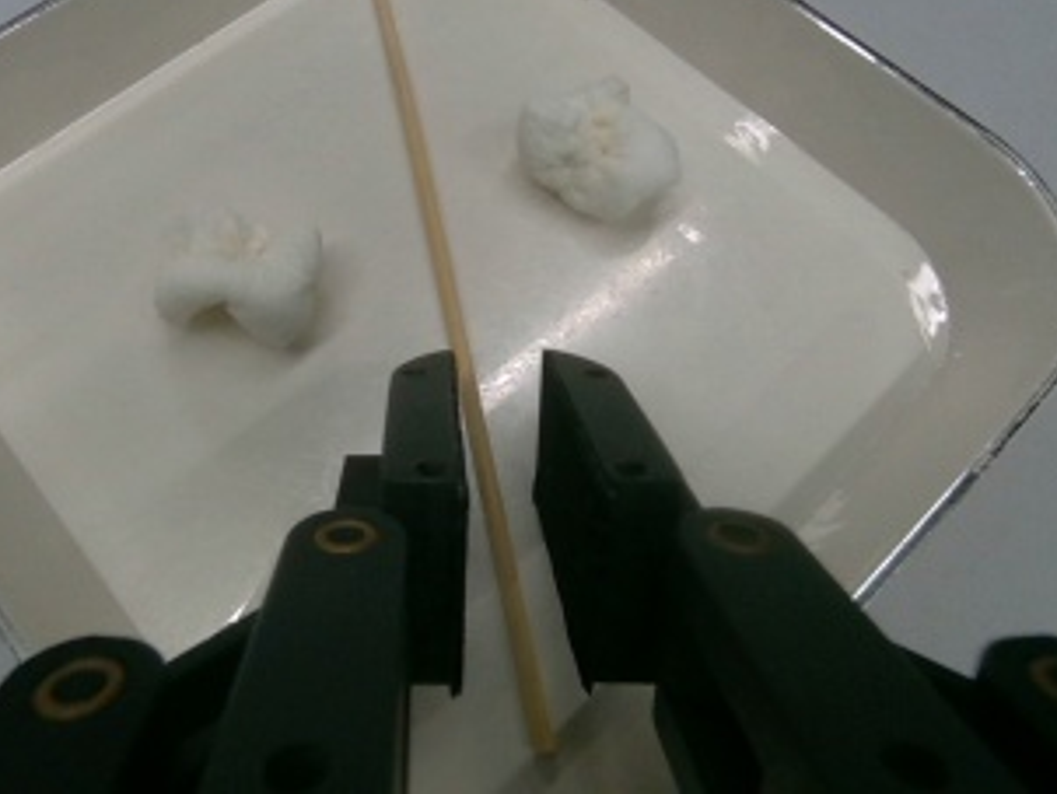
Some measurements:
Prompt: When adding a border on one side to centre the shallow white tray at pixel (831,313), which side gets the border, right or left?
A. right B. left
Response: A.

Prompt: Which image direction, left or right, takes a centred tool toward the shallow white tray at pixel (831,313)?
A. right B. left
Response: A.

